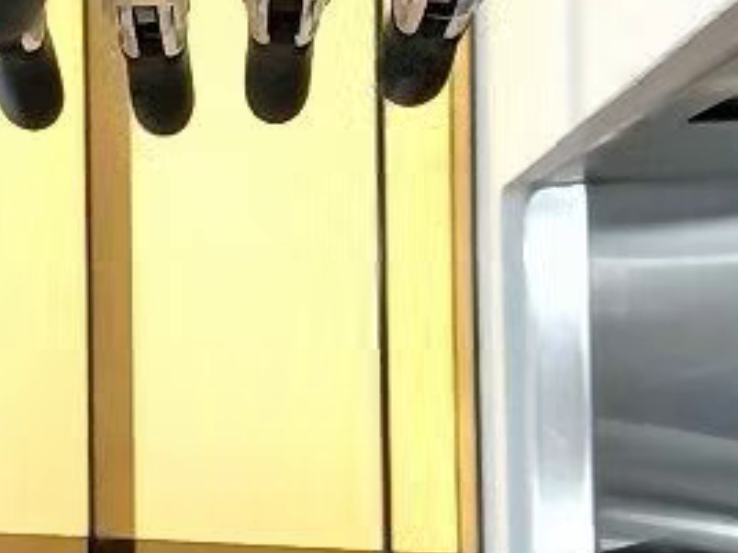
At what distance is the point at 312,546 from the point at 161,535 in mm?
134

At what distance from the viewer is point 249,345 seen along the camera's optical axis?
30.18 inches

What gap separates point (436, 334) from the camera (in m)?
0.766

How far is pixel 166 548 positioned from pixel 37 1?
0.731 meters

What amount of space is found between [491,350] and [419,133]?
0.231 meters

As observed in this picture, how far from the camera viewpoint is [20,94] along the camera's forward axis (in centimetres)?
16.2

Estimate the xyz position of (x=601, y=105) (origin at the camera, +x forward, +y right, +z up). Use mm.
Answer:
(366, 84, 63)

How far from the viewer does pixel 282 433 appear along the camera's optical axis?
0.758 m

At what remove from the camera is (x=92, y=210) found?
76.6cm

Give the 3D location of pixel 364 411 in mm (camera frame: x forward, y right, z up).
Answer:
(756, -4, -115)

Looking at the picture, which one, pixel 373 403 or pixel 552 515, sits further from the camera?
pixel 373 403

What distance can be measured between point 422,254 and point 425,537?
23.7 centimetres

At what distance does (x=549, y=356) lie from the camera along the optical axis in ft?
1.772

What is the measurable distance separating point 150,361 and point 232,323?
0.082 metres

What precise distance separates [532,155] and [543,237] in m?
0.061

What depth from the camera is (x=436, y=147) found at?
775mm

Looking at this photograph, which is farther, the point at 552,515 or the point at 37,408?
the point at 37,408

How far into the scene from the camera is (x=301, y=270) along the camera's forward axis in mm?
775

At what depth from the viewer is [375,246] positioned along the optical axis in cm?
77.2

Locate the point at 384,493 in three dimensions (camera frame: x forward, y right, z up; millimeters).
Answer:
(748, 12, -184)
